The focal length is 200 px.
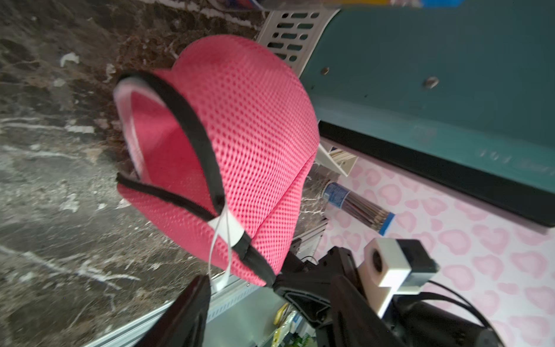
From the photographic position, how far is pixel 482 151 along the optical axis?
0.125 m

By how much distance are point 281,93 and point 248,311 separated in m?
0.653

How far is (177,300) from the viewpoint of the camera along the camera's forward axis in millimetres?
75

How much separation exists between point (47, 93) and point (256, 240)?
0.616 feet

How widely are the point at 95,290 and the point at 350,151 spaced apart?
1.157 feet

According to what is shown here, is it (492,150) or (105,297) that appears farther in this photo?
(105,297)

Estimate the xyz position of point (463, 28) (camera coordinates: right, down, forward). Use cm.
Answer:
(13.0, -9.5, 14.4)

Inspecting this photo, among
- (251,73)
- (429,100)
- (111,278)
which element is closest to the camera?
(251,73)

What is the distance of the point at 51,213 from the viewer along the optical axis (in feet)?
0.562

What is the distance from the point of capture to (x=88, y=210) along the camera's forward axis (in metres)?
0.191

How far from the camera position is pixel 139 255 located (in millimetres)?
255

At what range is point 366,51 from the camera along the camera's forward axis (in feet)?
0.585

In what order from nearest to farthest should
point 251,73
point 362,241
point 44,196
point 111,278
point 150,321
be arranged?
point 251,73 < point 44,196 < point 111,278 < point 150,321 < point 362,241

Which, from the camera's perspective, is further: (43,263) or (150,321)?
(150,321)

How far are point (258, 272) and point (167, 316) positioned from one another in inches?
3.30

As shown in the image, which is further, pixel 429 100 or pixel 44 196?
pixel 44 196

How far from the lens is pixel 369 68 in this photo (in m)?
0.172

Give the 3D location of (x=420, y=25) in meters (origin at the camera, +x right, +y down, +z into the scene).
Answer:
(0.111, -0.108, 0.159)

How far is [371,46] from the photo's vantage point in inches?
6.96

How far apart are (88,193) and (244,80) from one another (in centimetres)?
19.4

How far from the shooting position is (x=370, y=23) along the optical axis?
18.3 centimetres

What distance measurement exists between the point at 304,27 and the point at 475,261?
0.767 m

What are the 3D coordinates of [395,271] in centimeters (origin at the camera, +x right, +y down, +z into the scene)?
(10.1, 7.9, 17.3)
